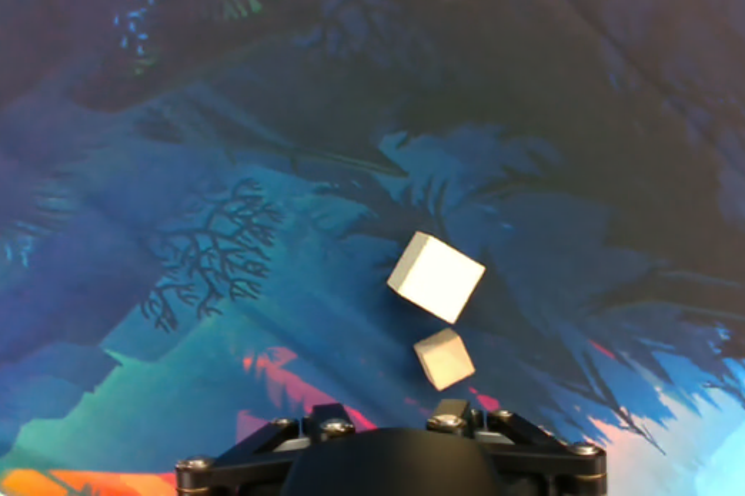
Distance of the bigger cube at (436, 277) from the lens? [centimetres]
29.1 cm.
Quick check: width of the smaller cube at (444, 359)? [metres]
Something like 0.023 m.
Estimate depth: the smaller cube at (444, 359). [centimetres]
Approximately 30.6 cm.
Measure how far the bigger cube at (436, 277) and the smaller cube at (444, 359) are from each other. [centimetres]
Estimated: 4.3 cm.
